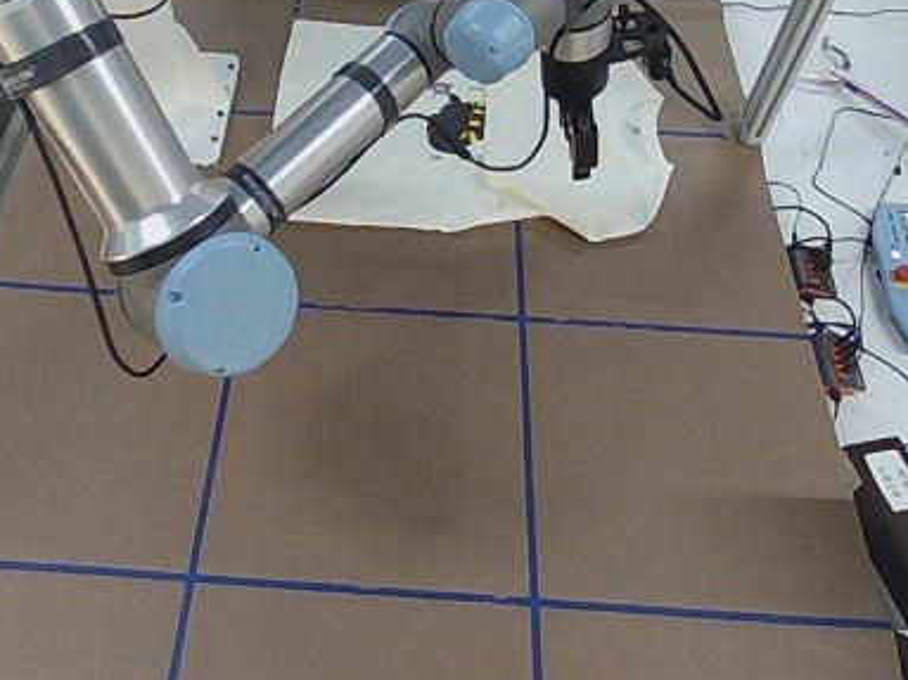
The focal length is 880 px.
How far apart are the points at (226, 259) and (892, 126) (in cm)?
148.7
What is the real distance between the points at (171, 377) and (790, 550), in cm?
80.3
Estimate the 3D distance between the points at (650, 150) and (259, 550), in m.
0.907
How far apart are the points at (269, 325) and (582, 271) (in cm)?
72.6
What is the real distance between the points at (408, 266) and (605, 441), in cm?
38.1
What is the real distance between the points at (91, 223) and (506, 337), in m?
0.652
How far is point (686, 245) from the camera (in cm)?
132.6
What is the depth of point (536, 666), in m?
0.966
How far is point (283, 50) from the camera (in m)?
1.576
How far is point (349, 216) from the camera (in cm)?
133.9
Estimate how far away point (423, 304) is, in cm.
125.5
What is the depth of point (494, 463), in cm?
111.3
